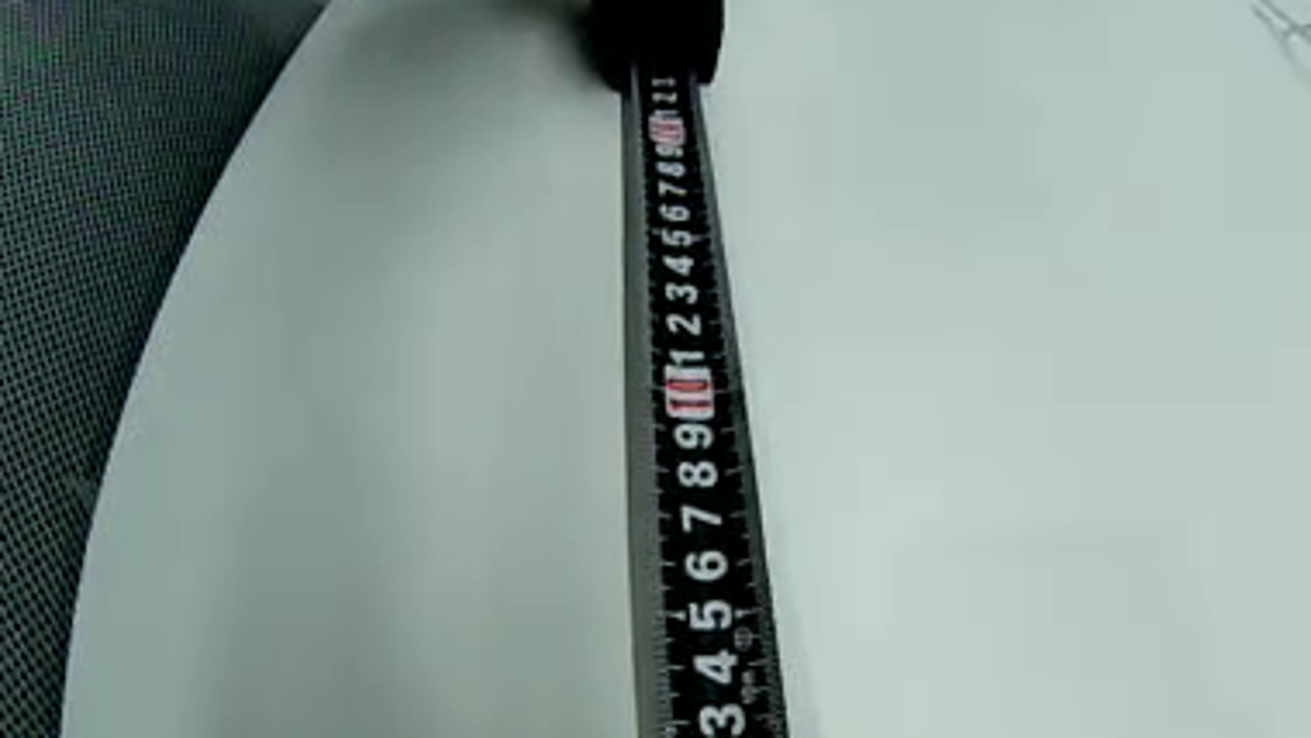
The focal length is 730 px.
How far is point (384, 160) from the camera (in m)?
0.22
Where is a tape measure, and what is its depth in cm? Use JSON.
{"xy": [715, 722], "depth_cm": 12.6}
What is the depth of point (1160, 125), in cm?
23.0
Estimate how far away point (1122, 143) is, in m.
0.22
